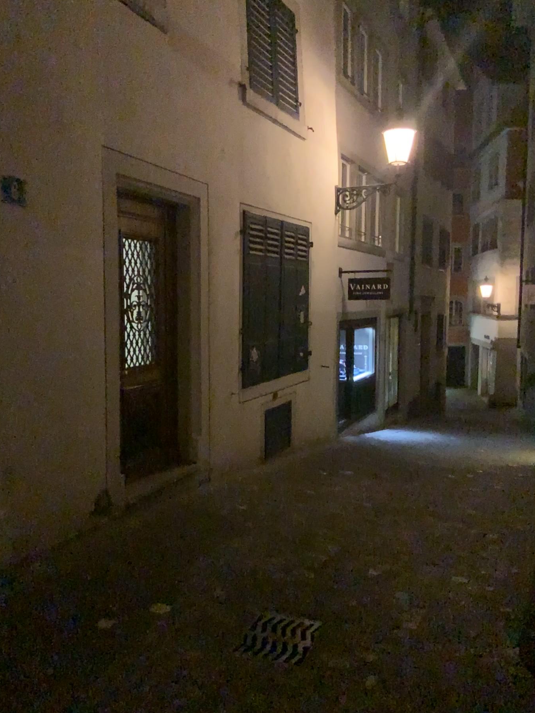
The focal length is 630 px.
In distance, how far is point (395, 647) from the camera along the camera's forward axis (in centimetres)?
314

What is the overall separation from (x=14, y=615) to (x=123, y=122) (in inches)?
139

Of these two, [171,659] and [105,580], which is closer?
[171,659]

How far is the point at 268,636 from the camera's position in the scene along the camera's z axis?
10.9ft

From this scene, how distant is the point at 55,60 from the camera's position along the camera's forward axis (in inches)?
161

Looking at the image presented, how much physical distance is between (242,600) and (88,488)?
64.8 inches

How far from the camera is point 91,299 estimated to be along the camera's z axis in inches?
182

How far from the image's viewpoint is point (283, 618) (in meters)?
3.50

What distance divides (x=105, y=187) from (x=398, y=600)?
3.50 meters

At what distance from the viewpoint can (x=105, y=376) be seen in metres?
4.84

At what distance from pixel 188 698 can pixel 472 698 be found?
1.22 metres

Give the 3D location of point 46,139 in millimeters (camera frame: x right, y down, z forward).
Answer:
(-1428, -1402, 4051)

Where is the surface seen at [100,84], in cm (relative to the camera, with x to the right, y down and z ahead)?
(-122, -198, 455)

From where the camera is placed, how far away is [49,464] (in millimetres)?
4271

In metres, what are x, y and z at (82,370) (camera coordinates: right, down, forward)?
(-1.35, 0.10, 4.56)

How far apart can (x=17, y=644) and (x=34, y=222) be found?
246 cm

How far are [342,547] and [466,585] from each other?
0.97m

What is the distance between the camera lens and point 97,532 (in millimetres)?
4587

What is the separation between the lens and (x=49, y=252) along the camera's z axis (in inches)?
163
